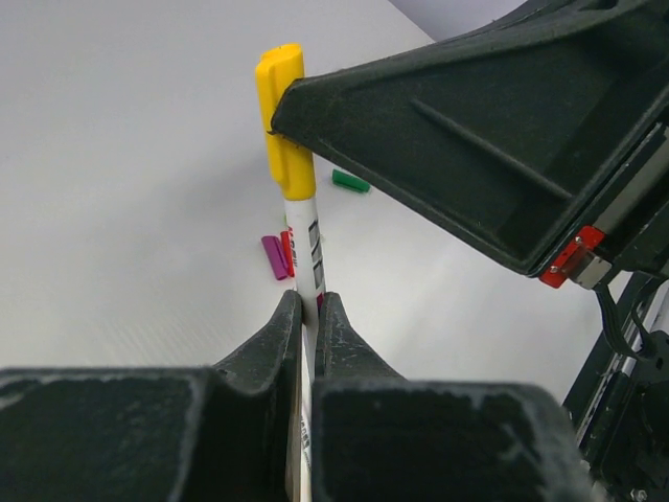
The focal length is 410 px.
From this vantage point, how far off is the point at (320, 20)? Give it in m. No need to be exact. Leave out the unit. 0.55
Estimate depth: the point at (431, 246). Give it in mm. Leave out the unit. 421
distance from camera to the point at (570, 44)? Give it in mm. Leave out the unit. 97
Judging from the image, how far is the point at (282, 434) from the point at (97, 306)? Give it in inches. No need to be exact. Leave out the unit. 12
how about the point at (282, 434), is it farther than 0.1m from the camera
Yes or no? No
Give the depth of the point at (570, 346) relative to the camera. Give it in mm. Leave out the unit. 413
